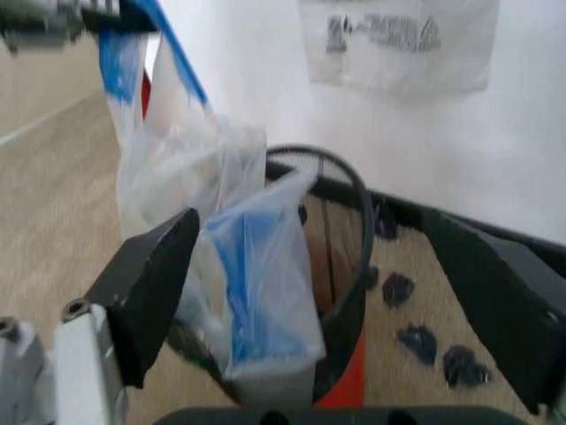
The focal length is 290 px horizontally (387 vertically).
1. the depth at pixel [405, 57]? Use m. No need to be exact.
About 0.42 m.
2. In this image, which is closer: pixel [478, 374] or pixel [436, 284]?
Pixel [478, 374].
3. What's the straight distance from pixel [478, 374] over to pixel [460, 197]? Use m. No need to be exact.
About 0.21 m.
